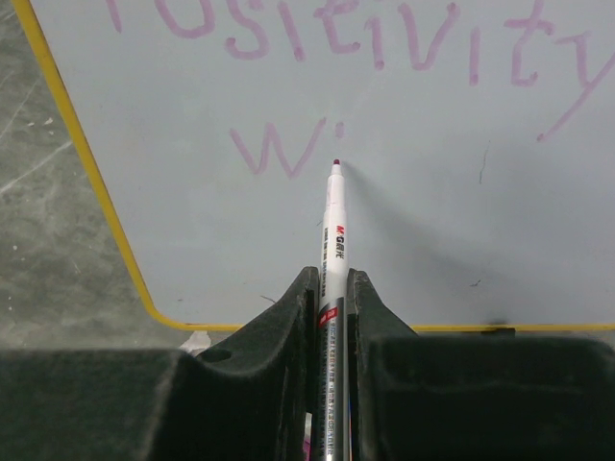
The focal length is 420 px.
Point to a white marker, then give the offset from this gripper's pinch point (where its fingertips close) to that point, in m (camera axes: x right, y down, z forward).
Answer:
(334, 221), offset (0.000, -0.022, 0.007)

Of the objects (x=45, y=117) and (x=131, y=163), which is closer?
(x=131, y=163)

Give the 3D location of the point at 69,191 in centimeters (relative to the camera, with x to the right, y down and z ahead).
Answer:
(-18.2, -3.0, 34.1)

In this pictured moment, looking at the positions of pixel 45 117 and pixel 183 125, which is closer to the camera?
pixel 183 125

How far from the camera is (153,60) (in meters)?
0.173

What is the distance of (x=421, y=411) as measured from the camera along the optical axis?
3.2 cm

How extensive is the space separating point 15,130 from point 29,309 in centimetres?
14.3

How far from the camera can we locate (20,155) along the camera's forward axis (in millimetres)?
348

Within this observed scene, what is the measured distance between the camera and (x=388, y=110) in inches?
7.02

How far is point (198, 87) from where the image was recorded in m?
0.179

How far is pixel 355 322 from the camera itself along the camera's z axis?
0.351ft

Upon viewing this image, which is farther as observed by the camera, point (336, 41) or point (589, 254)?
point (589, 254)

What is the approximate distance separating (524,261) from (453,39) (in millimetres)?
143

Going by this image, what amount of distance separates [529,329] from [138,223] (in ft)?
0.867

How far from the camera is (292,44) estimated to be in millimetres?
163

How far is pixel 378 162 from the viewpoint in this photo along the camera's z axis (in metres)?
0.197

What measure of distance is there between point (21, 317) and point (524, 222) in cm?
34.5

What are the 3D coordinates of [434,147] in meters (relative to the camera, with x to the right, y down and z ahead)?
(0.060, -0.039, 0.189)
